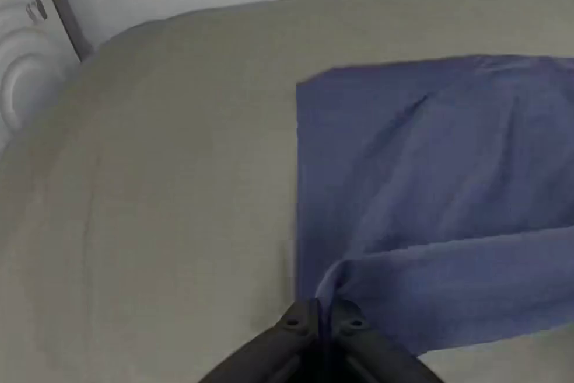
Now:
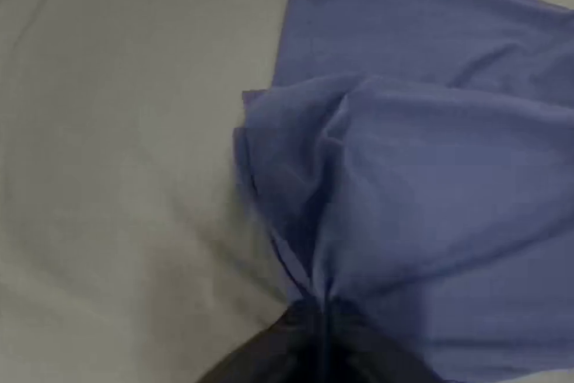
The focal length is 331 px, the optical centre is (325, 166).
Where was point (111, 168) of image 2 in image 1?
[207, 308]
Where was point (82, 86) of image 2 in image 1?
[165, 249]
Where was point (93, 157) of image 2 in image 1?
[192, 302]
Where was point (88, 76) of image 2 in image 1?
[168, 241]
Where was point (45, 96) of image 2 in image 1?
[136, 257]
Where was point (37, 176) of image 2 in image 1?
[150, 316]
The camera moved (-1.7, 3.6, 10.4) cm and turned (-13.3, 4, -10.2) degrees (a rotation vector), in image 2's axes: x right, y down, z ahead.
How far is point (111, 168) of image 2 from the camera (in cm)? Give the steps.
Match in image 1: (207, 308)
Lens distortion: too large to triangulate
Depth by eye ≈ 14.6 cm
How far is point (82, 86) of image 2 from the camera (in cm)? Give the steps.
Match in image 1: (165, 249)
Lens distortion: too large to triangulate
Depth by eye ≈ 17.5 cm
